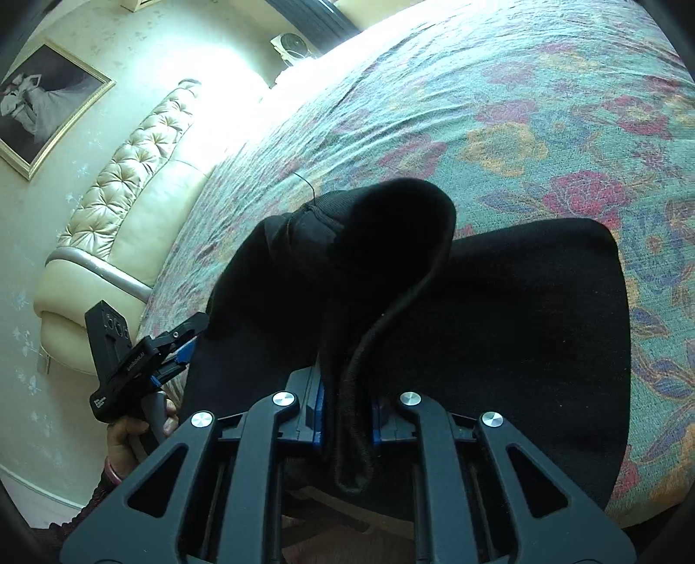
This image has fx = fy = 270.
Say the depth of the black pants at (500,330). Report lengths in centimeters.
12.9
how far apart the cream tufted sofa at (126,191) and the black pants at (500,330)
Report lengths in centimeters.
142.2
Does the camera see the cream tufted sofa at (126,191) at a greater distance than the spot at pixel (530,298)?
Yep.
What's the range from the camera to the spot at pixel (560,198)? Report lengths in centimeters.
13.8
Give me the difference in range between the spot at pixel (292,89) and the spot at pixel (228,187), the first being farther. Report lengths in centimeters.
24.5
